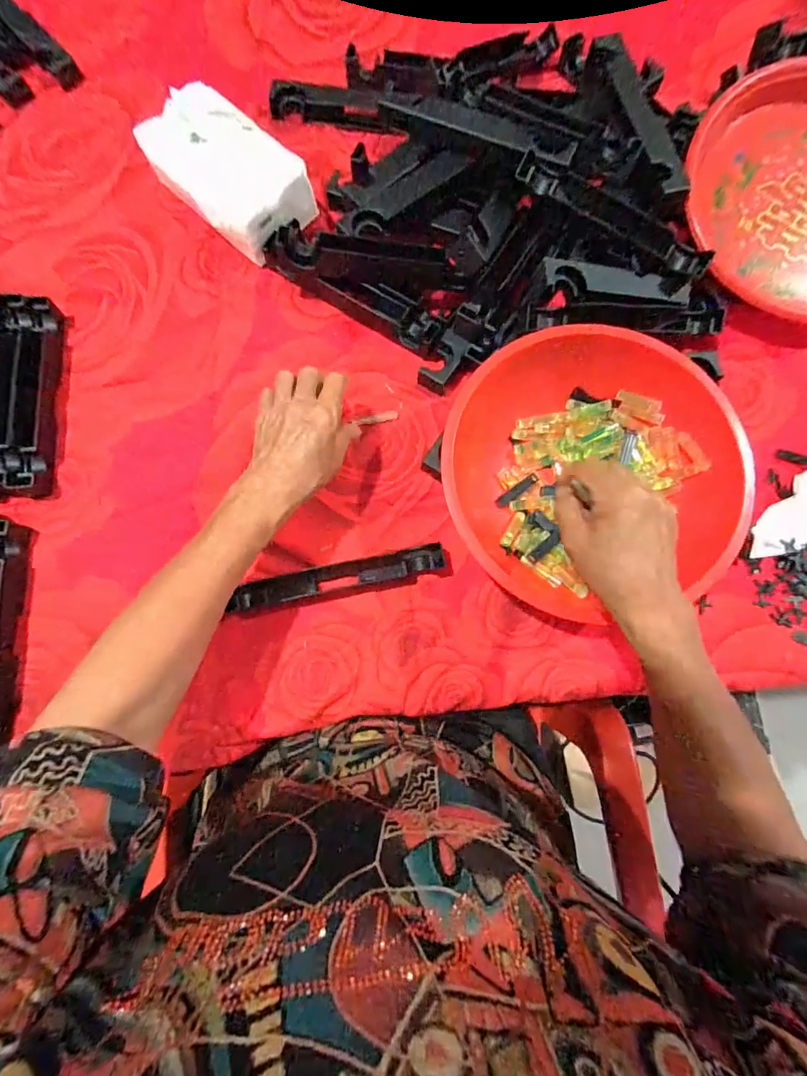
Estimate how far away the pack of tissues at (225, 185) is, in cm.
46.8
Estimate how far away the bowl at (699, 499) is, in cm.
41.6
